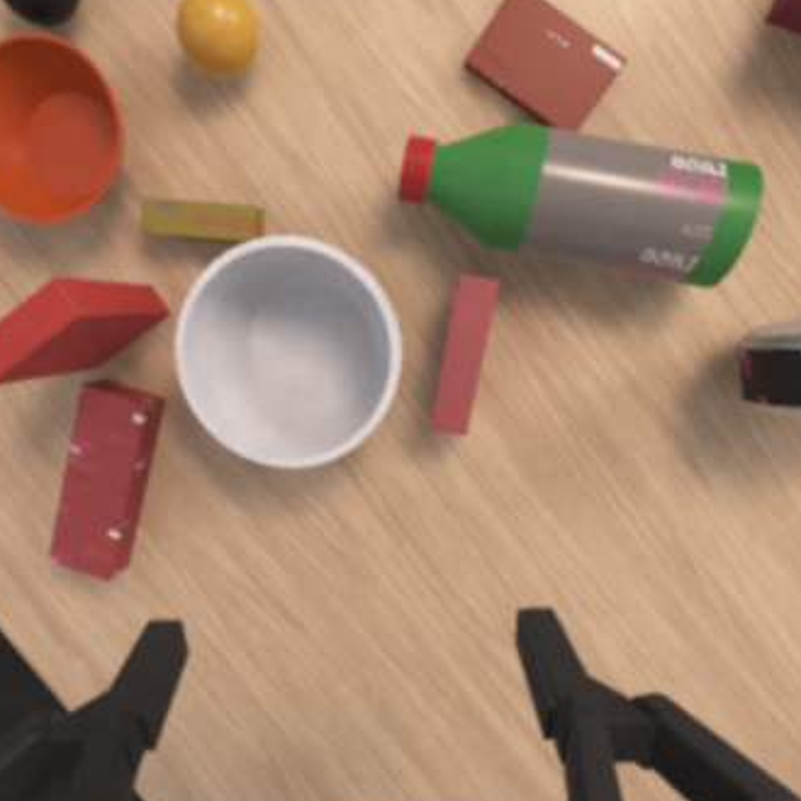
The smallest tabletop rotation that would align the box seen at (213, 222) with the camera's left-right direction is 5 deg.
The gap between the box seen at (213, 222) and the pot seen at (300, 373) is 1.3 centimeters.
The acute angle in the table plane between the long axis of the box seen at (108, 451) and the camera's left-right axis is 73 deg.
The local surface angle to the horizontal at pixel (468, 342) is 0 deg.
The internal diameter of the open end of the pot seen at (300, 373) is 9.8 centimeters.
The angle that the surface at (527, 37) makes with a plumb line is 90 deg.
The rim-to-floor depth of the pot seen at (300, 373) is 5.8 centimeters.
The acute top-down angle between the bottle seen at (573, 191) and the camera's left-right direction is 12 deg.
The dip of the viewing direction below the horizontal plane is 81 deg.
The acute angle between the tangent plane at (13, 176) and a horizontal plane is 60 deg.
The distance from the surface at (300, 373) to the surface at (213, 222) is 9.0 centimeters.
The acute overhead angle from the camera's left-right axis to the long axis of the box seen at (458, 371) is 80 deg.
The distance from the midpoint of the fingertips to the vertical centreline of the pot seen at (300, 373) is 8.2 centimeters.
